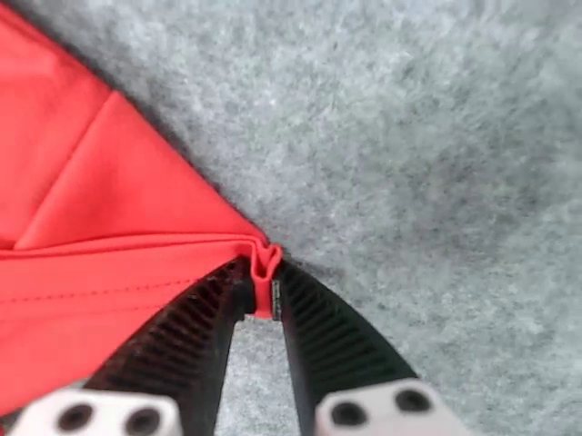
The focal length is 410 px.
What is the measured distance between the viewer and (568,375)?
14.0 centimetres

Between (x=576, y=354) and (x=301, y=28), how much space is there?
0.134 meters

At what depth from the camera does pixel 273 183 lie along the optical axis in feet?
0.353

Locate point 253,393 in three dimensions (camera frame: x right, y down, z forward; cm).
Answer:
(-1.2, 6.7, 15.4)

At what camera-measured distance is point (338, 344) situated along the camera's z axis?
0.307 feet

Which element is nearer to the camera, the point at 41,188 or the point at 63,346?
the point at 41,188

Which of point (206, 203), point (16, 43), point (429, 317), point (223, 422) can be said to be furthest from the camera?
point (223, 422)

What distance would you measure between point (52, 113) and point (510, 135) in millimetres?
104

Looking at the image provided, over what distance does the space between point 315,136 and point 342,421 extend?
6.2 cm

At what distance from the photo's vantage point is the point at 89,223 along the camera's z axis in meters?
0.107

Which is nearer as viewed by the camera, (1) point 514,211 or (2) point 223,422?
(1) point 514,211

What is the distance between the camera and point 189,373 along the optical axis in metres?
0.086

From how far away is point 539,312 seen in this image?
12.6cm

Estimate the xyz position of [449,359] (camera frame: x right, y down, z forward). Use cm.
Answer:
(5.5, 4.9, 13.9)

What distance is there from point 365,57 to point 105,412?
8.6 centimetres

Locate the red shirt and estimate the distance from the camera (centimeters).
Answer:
[110, 228], 11.0 centimeters

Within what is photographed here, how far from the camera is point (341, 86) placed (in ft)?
0.308

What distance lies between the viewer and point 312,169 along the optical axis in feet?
0.344
